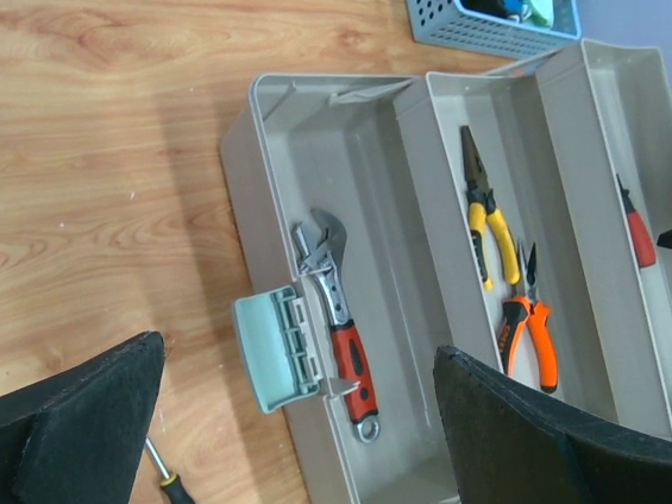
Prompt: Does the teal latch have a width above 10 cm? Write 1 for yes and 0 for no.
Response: 0

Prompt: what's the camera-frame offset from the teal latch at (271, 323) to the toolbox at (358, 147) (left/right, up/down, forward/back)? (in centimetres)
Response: 9.1 cm to the right, 19.2 cm up, 18.1 cm forward

